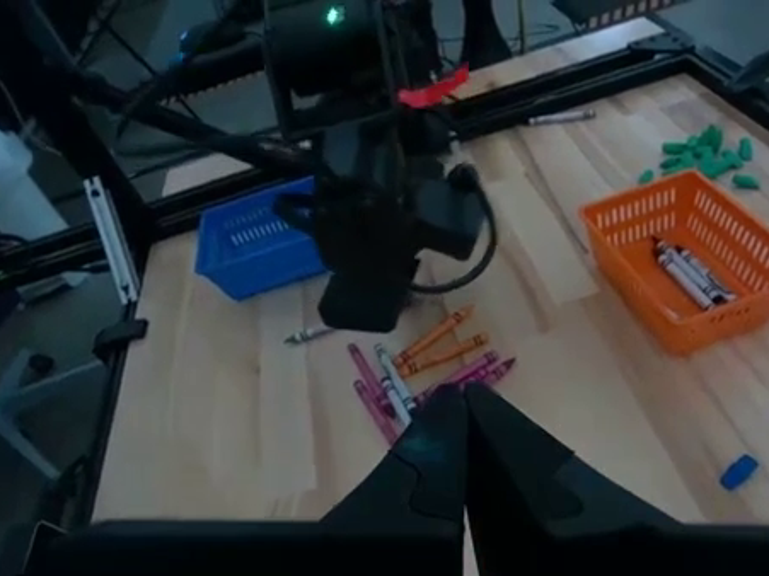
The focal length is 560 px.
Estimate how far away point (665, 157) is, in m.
0.594
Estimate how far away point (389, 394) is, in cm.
46.3
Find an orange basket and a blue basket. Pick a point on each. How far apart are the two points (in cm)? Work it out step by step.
Orange basket: pixel (679, 210), depth: about 50.5 cm
Blue basket: pixel (254, 254), depth: about 56.0 cm
Gap across the image: about 40.3 cm
Depth gap = 56.0 - 50.5 = 5.5 cm
Total distance = sqrt(gap across the image^2 + depth gap^2) = sqrt(40.3^2 + 5.5^2) = 40.7 cm
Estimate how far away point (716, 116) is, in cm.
62.2
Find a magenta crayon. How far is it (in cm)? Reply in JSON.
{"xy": [369, 375], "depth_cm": 48.4}
